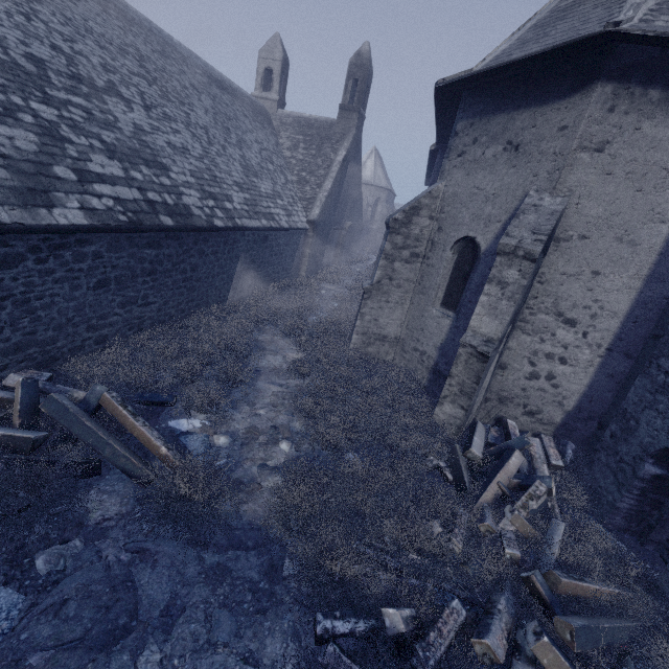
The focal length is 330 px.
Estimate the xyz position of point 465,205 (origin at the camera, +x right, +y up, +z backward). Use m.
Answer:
(3.11, 3.06, -7.93)

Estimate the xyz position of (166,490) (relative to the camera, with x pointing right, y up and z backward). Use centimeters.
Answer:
(-220, -205, -439)

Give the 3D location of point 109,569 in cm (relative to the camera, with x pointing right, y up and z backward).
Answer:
(-238, -248, -353)

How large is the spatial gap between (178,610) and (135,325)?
6.14 meters

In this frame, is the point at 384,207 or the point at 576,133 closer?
the point at 576,133

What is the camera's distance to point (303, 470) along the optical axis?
16.7 feet

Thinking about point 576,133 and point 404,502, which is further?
point 576,133

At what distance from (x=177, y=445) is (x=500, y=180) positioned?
8.06 meters

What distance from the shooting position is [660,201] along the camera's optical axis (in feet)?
18.9

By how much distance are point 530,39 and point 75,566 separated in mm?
11366

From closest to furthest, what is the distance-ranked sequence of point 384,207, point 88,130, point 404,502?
point 404,502 < point 88,130 < point 384,207

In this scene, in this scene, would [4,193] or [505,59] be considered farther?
[505,59]

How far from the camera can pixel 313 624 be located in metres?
3.26

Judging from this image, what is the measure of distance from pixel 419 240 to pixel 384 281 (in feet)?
4.62

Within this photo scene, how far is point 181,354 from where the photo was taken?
24.7ft

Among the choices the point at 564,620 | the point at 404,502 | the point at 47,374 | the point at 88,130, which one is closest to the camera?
the point at 564,620

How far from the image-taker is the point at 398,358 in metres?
10.0

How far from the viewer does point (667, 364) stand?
535 centimetres

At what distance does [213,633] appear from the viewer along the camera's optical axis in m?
3.21

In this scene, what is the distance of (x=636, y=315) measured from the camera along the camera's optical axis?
6328mm

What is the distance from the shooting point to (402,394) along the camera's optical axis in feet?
25.9

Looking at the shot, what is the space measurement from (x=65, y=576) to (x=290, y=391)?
14.9 feet

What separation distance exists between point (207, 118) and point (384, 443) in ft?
43.7
